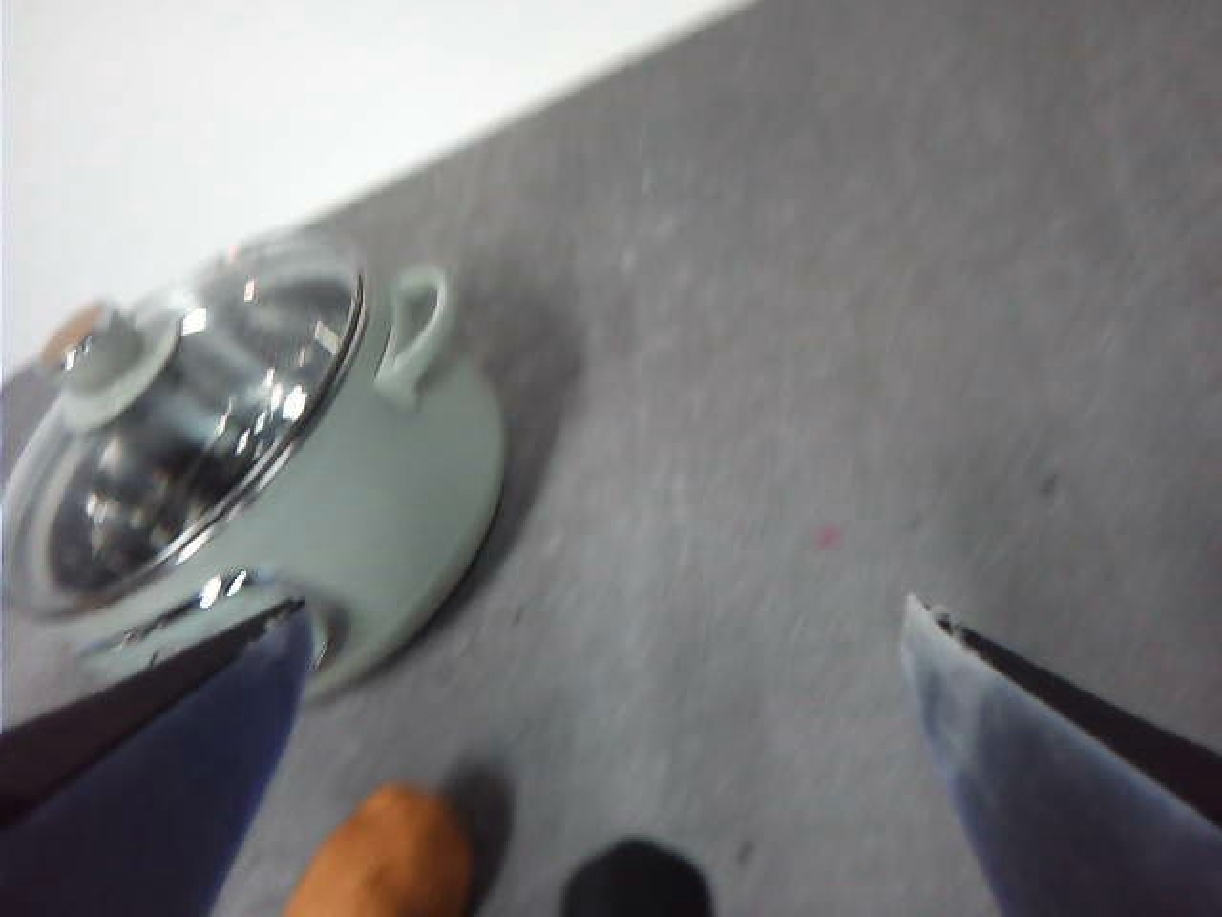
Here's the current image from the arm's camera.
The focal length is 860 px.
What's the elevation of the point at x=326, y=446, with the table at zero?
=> It's 0.123 metres up.
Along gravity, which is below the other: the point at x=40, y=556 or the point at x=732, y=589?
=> It's the point at x=732, y=589.
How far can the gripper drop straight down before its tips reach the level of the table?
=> The drop is 0.212 metres.
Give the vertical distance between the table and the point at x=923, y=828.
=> It's 0.000 metres up.
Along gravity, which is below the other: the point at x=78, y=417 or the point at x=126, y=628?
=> The point at x=126, y=628 is lower.
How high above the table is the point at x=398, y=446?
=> Its height is 0.093 metres.
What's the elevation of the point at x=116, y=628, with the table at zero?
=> Its height is 0.122 metres.
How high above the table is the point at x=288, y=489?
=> Its height is 0.125 metres.
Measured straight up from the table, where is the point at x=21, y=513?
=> Its height is 0.133 metres.
